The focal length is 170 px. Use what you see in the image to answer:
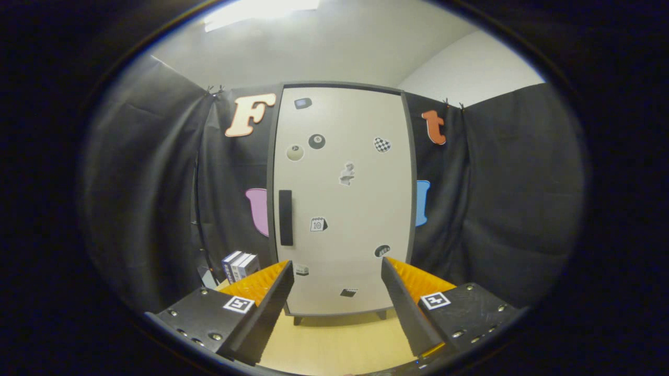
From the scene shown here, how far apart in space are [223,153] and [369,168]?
32.05 inches

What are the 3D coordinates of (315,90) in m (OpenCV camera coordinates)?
(-0.064, -0.323, 0.379)

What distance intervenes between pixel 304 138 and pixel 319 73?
191.4 cm

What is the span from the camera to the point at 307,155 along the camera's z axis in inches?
15.11

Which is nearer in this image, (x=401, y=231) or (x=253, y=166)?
(x=401, y=231)

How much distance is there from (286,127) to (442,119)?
96.3 centimetres

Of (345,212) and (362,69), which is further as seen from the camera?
(362,69)

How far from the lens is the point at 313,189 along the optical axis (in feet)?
1.275

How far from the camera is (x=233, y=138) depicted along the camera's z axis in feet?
2.500

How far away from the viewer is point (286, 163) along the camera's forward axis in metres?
0.378

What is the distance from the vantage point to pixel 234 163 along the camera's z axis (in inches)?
30.40

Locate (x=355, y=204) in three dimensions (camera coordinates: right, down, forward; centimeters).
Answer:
(3.8, 2.8, 40.2)

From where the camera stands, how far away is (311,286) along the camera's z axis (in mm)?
402

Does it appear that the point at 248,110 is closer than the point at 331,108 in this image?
No

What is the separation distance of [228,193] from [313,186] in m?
0.652

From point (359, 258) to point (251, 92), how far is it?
1120mm

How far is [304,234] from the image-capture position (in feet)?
1.283

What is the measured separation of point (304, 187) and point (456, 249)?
110.2 cm

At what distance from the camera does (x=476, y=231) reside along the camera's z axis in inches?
30.34

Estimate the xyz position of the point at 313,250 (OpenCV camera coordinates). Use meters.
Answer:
(-0.061, 0.158, 0.396)

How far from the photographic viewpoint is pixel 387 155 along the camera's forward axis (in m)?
0.406

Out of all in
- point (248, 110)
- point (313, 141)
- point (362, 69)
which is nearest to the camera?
point (313, 141)

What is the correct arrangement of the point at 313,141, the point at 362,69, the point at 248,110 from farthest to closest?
the point at 362,69 → the point at 248,110 → the point at 313,141
